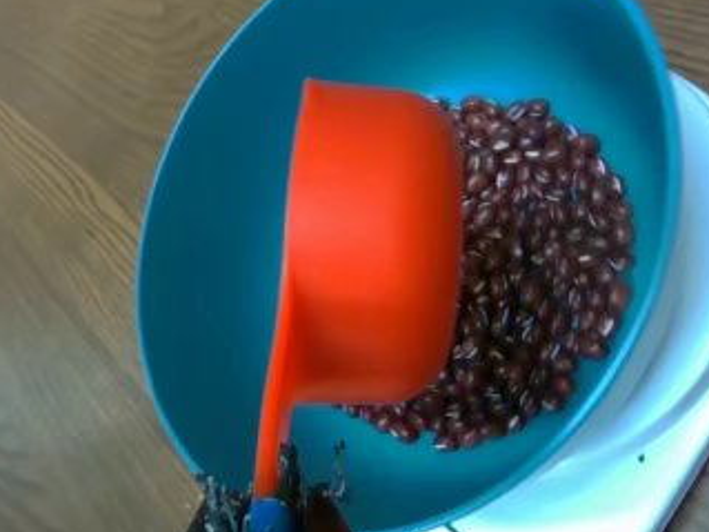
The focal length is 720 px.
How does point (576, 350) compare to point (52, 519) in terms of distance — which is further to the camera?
point (52, 519)

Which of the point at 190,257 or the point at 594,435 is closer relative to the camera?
the point at 594,435

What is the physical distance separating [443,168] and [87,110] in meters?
0.423

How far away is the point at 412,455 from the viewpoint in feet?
0.731

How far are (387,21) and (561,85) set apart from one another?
0.058 metres

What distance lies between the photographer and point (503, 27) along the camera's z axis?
22.5 cm

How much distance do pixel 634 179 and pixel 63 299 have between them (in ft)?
1.172

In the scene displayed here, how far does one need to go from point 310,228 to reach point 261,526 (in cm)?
5.2

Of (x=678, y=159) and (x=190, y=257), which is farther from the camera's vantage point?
(x=190, y=257)

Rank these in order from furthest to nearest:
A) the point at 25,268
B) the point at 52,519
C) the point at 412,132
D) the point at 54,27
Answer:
the point at 54,27 > the point at 25,268 > the point at 52,519 > the point at 412,132

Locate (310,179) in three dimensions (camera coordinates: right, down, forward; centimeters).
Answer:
(-0.8, -1.4, 11.9)

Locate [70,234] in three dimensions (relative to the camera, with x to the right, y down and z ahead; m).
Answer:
(-0.188, -0.021, 0.461)

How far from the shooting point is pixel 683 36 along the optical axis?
25.9cm

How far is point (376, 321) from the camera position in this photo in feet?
0.395

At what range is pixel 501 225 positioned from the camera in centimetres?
22.1

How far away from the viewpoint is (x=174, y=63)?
43.8 cm

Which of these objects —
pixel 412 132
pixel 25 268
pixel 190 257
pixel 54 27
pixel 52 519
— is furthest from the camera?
pixel 54 27

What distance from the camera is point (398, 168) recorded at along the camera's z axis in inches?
4.78

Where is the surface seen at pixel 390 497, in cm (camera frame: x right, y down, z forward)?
(0.9, 6.2, 19.6)

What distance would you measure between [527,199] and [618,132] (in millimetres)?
31

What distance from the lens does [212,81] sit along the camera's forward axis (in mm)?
240

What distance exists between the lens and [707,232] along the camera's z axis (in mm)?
199
